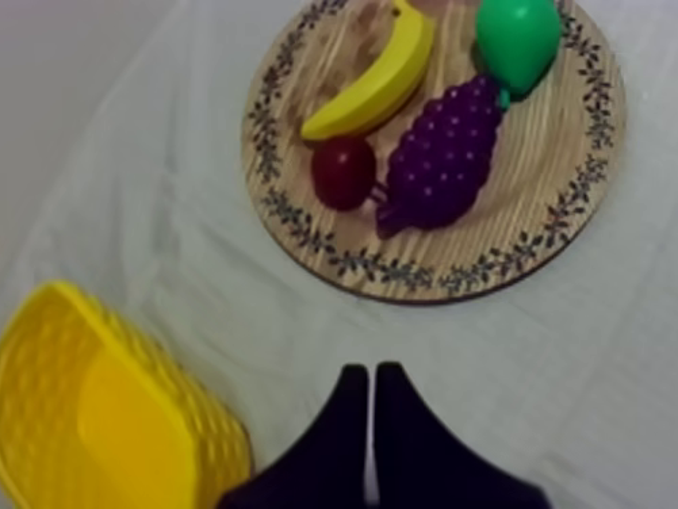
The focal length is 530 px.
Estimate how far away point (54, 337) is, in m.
0.40
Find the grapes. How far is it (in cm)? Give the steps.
Location: (445, 155)
Edge pixels: (398, 146), (490, 167)
Apparent span = √((490 - 398)² + (167 - 146)²) = 94 px
Real span ≈ 7.1 cm
Distance from the camera = focal length · real span / apparent span = 530 · 7.1 / 94 = 40.0 cm
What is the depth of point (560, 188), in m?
0.37
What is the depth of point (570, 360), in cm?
34.4
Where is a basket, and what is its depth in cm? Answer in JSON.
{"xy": [94, 418], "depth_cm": 44.5}
